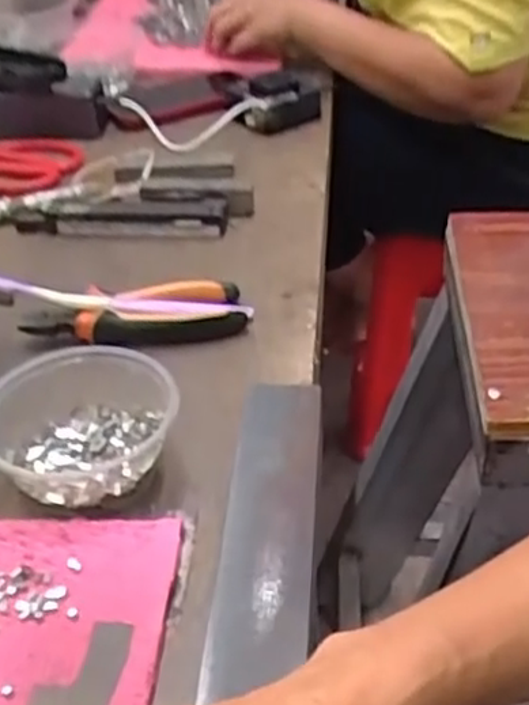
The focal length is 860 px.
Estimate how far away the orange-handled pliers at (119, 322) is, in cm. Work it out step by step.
Edge pixels: (19, 329), (238, 313)
Actual size parallel to the image plane ≈ 15.4 cm
Apparent size = √((238 − 19)² + (329 − 313)²) = 220 px
Distance = focal length × actual size ÷ apparent size = 860 × 15.4 ÷ 220 = 60.2 cm
